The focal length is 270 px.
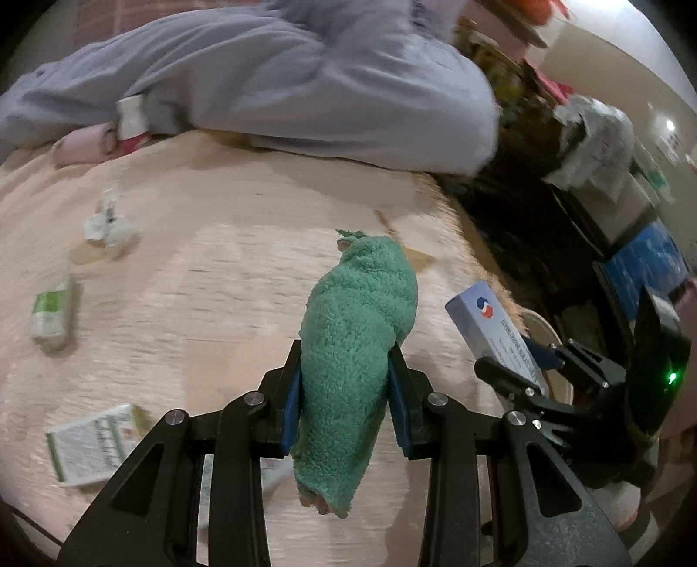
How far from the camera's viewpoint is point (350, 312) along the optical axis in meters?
0.115

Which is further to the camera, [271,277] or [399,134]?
[399,134]

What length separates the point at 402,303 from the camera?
5.05 inches

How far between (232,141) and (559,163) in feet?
3.764

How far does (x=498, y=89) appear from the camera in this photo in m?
0.677

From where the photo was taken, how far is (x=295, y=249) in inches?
10.89

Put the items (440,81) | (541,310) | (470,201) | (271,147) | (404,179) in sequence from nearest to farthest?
(440,81) < (271,147) < (404,179) < (541,310) < (470,201)

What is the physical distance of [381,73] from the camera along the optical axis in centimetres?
23.2

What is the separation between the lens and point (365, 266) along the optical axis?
13.2 cm

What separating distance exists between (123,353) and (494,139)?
547 millimetres

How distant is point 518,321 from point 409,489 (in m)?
0.226

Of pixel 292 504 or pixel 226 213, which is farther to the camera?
pixel 226 213

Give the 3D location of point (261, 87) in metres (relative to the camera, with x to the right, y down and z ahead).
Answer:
(-0.100, -0.236, 0.246)

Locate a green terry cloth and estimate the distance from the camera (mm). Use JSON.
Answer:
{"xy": [355, 332], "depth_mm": 110}

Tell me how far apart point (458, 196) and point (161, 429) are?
131.9 cm

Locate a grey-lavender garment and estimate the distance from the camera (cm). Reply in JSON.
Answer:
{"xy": [262, 83], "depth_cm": 24.4}

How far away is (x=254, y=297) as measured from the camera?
0.239 m

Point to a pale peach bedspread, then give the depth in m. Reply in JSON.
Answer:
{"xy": [244, 244], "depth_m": 0.267}

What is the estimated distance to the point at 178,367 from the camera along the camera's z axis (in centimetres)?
18.3

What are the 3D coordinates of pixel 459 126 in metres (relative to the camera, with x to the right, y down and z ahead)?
(0.148, -0.204, 0.280)
